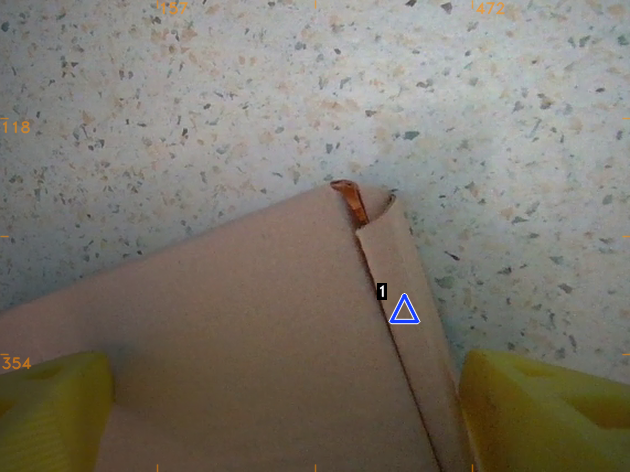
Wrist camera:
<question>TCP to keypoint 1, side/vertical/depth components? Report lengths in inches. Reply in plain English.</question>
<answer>Estimate: 0.9 in to the right, 0.7 in up and 0.0 in back.</answer>
